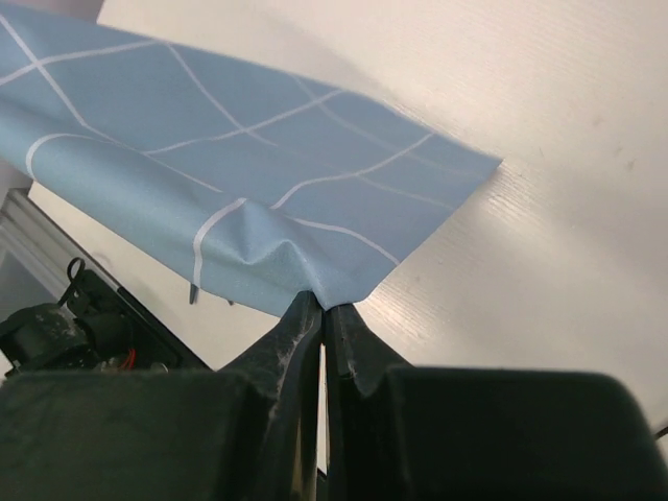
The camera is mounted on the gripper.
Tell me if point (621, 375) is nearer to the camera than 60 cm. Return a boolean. true
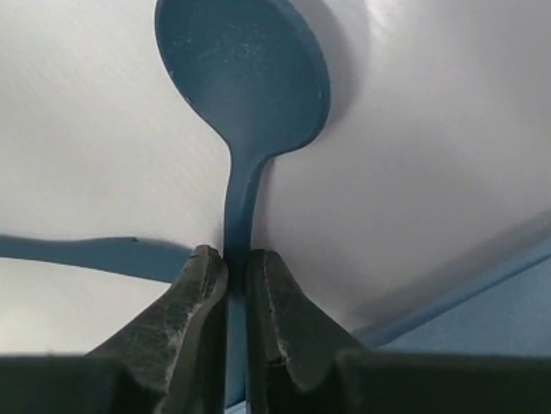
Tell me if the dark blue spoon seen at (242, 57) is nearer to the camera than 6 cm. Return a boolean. false
